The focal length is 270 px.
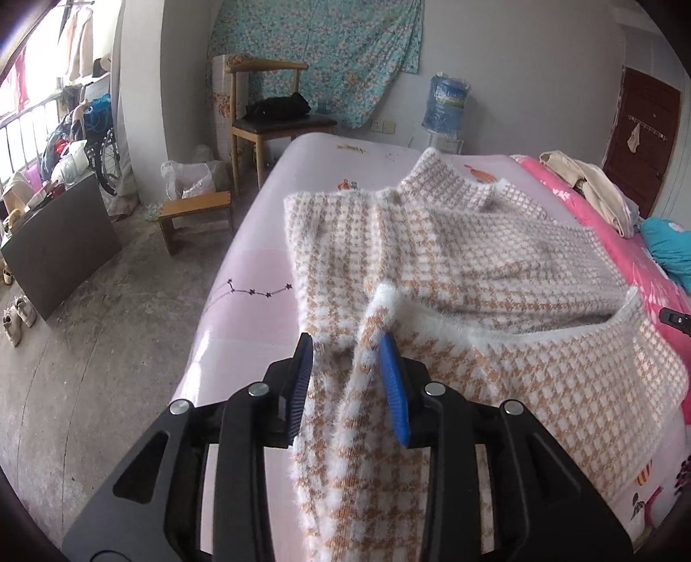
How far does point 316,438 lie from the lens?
0.113 meters

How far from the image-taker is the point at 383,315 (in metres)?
0.138

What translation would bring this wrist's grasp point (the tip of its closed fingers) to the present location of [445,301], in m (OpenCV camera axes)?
(0.067, -0.018, 0.040)

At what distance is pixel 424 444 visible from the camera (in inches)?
2.50

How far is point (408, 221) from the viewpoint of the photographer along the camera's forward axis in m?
0.228

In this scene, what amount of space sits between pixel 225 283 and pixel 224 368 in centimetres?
8.0

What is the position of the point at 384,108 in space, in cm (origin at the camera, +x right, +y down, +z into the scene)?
(24.3, -110.1, 149.6)

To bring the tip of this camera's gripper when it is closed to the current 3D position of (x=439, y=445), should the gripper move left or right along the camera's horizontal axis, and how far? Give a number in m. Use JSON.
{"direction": "right", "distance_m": 0.024}

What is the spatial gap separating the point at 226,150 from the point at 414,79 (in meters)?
1.275

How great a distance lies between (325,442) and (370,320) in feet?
0.221

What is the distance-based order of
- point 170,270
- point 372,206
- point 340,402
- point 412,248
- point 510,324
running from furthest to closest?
point 170,270, point 372,206, point 412,248, point 510,324, point 340,402

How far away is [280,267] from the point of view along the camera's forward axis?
0.722 ft

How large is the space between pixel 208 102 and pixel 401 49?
1.238 m

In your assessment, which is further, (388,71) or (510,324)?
(388,71)

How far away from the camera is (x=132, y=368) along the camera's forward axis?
547 millimetres

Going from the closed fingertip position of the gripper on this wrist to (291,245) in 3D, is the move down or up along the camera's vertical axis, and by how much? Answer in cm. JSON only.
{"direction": "up", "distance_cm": 6.0}

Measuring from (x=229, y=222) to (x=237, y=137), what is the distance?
1.701ft

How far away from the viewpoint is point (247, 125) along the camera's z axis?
91.7 cm

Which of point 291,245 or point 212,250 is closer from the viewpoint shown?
point 291,245

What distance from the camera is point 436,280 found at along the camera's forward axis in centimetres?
17.8

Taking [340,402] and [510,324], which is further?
[510,324]

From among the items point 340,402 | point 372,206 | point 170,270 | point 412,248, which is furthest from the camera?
point 170,270

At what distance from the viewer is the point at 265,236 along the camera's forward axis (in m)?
0.251

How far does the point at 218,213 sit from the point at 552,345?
1.106 metres

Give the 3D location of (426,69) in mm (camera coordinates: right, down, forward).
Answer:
(520, -1344, 1294)

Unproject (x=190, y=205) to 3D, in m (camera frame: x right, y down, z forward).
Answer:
(-0.587, -0.263, 0.844)

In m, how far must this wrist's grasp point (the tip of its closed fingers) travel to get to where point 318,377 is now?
0.025
